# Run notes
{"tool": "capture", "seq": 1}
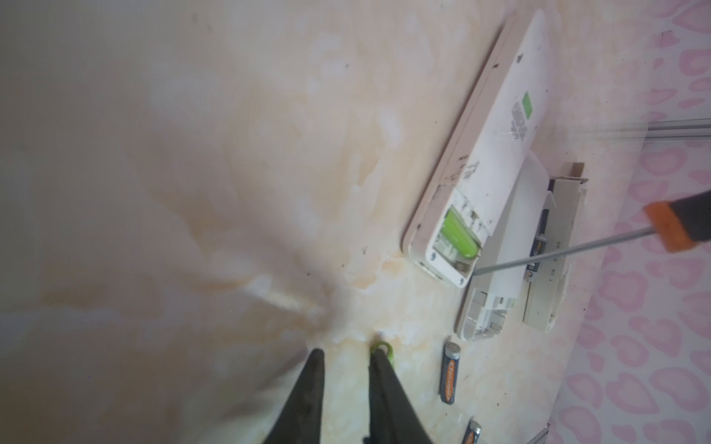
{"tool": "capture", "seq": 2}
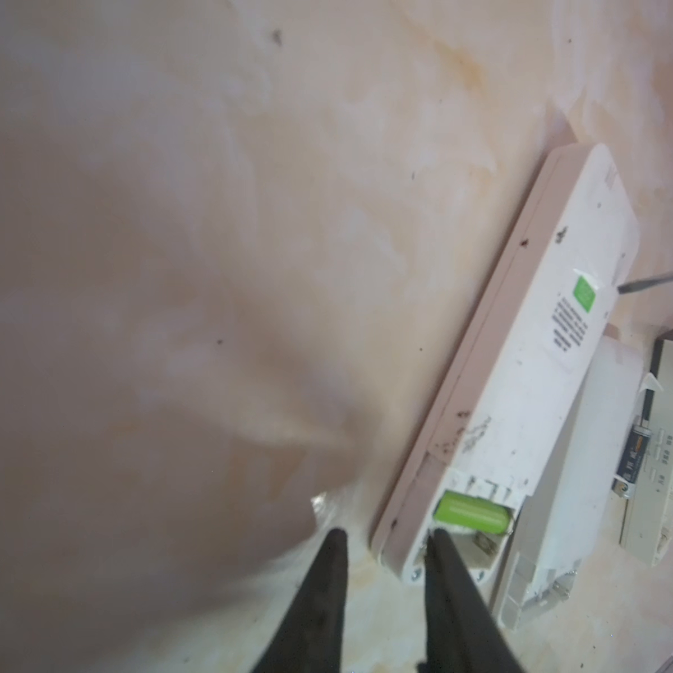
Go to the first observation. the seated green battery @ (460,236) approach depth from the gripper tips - 5.0cm
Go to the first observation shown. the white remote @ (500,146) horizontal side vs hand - right
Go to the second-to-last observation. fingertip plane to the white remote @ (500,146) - 6.9cm
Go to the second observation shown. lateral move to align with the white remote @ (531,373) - right: 4.7cm
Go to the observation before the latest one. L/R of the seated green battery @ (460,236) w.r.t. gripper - right
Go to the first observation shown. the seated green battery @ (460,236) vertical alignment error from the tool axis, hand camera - up: 2.4cm
